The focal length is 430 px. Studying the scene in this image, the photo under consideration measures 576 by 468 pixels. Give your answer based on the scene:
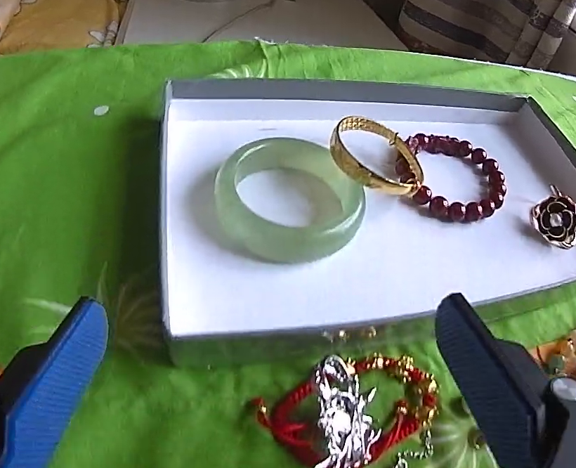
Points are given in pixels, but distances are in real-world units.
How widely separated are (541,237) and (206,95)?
237 millimetres

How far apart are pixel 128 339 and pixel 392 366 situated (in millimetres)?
114

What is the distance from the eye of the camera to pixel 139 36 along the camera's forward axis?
2.062 ft

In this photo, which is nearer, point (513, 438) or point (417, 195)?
point (513, 438)

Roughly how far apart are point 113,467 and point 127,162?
16.6 centimetres

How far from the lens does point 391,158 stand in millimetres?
273

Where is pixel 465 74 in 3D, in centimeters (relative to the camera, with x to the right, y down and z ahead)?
(17.7, -15.2, 38.1)

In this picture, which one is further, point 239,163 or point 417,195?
point 417,195

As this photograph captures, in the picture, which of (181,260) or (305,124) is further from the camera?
(305,124)

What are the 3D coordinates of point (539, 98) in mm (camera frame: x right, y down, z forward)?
(266, -134, 382)

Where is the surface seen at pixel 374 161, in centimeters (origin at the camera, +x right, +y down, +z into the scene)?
(5.5, -4.5, 26.9)

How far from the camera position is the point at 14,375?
2.89 inches

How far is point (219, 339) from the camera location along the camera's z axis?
15.0 centimetres

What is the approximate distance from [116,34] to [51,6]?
7.04 inches

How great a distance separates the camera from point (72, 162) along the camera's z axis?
0.754 ft

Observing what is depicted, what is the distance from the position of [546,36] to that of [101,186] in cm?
65.6

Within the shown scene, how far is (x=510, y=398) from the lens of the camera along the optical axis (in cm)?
7.4

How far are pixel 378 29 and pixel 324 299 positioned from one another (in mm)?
731

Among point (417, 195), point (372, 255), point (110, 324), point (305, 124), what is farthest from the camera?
point (305, 124)

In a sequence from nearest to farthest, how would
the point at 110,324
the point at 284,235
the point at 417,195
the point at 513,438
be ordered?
the point at 513,438 < the point at 110,324 < the point at 284,235 < the point at 417,195

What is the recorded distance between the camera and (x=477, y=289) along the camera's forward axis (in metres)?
0.217

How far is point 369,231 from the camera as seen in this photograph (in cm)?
23.2

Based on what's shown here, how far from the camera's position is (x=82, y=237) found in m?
0.201
